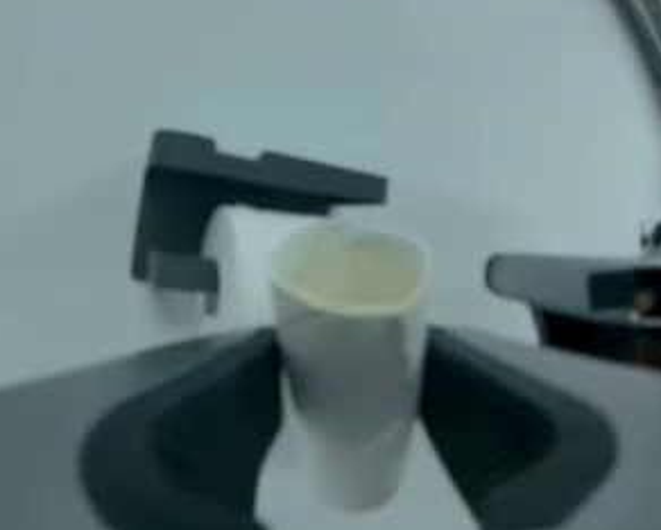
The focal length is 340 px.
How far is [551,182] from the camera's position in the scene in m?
0.607

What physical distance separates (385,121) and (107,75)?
0.924 ft

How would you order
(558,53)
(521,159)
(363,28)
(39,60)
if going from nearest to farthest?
1. (39,60)
2. (363,28)
3. (521,159)
4. (558,53)

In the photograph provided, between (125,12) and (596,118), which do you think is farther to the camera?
(596,118)

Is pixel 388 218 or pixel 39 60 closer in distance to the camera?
pixel 39 60

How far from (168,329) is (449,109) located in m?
0.418

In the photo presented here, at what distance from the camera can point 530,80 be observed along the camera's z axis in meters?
0.556

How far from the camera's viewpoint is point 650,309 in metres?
0.135

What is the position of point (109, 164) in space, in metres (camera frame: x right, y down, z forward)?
(-0.166, -0.066, 0.224)

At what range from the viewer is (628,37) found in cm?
138.6

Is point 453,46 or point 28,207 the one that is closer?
point 28,207

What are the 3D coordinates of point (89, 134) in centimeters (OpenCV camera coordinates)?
(-18.2, -8.5, 21.2)

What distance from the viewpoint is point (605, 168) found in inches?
33.72

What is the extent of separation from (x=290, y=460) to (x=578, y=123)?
0.947 meters

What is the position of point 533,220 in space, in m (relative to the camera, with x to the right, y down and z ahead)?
(0.365, -0.064, 0.562)

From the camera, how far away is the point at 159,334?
0.861 feet

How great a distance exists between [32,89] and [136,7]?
0.108 m

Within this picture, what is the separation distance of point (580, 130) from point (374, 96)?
2.406 feet

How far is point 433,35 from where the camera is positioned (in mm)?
391

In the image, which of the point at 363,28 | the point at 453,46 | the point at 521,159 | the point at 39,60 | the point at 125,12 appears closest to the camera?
the point at 39,60

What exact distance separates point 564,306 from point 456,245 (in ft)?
0.977

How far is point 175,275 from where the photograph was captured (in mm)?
194

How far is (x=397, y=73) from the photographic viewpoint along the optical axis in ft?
1.177
